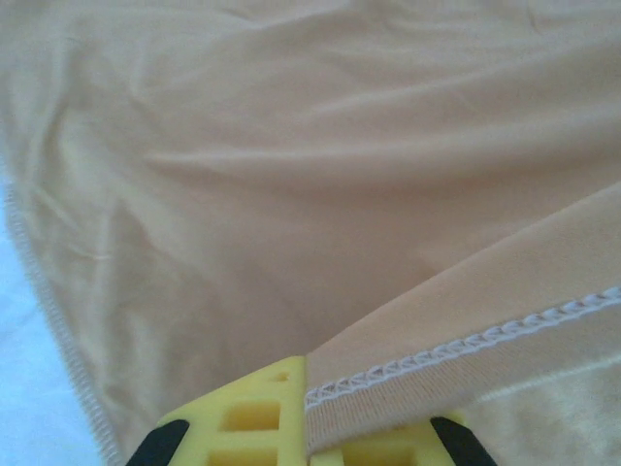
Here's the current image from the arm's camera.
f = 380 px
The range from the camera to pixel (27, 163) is 198 mm.
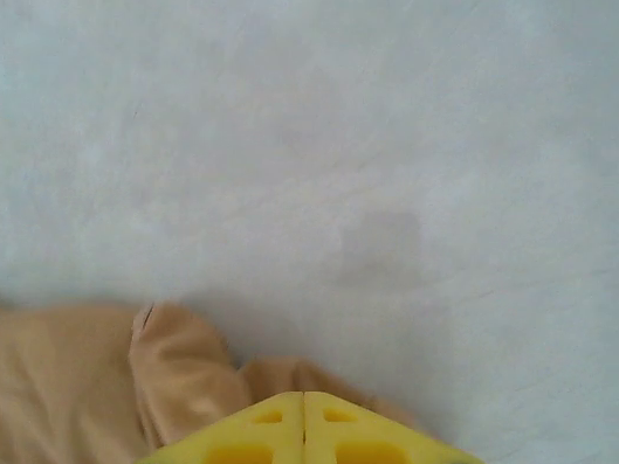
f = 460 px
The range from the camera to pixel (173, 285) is 177 mm.
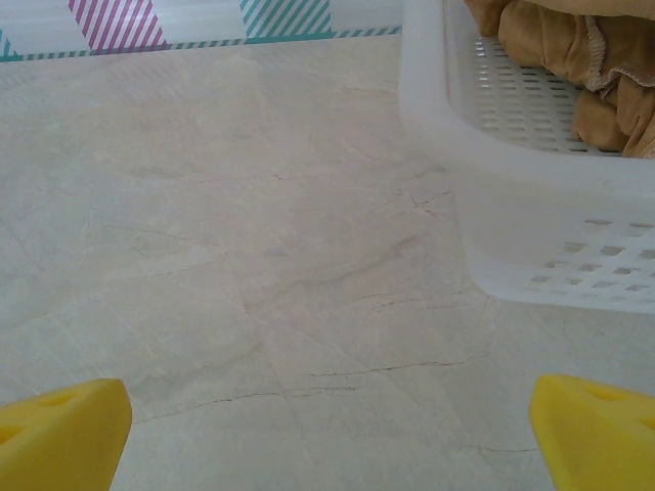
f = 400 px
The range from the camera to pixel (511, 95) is 272 mm.
